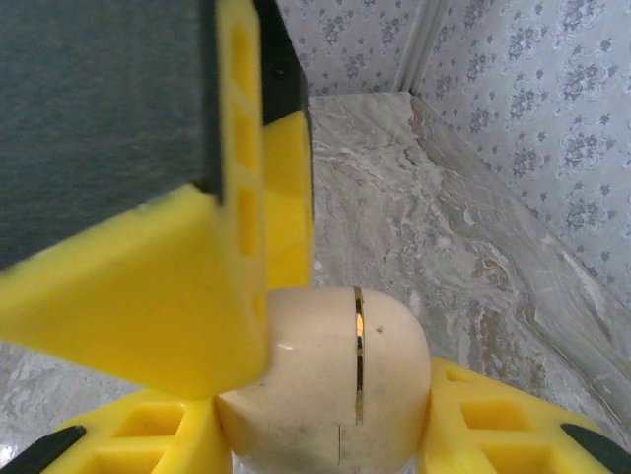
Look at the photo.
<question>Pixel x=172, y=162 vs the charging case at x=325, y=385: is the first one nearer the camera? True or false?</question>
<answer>True</answer>
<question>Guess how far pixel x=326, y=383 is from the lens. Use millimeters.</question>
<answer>66 millimeters</answer>
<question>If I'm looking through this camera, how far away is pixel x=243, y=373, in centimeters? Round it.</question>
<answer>7 centimeters</answer>
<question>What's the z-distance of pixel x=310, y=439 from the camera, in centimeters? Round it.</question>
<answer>7 centimeters</answer>
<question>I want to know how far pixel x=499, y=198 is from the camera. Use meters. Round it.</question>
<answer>0.57 meters</answer>
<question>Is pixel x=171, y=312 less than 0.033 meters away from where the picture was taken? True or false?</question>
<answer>False</answer>
